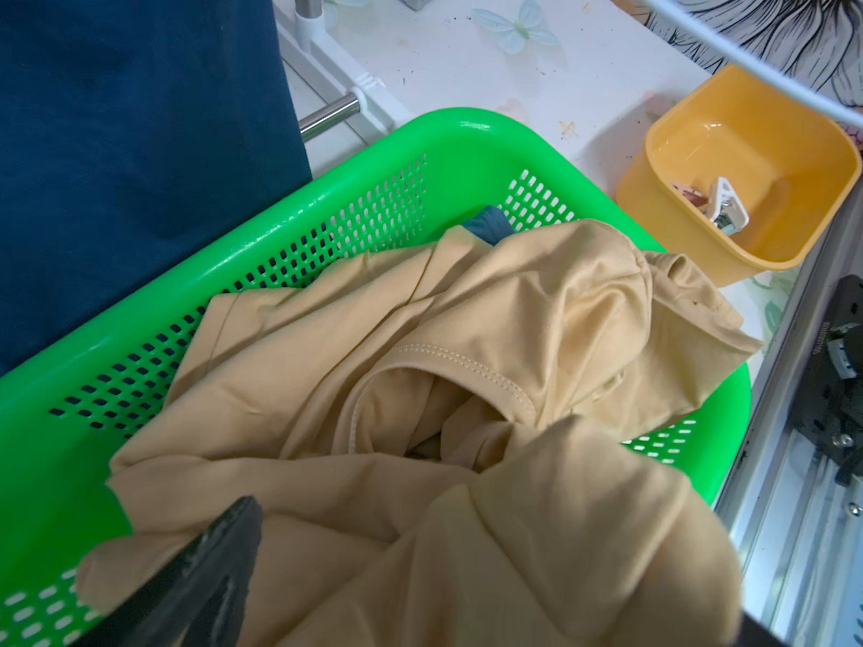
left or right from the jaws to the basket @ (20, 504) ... left
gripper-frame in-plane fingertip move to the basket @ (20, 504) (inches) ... 7.5 to the left, 2.4 down
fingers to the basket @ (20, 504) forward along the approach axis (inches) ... 1.9
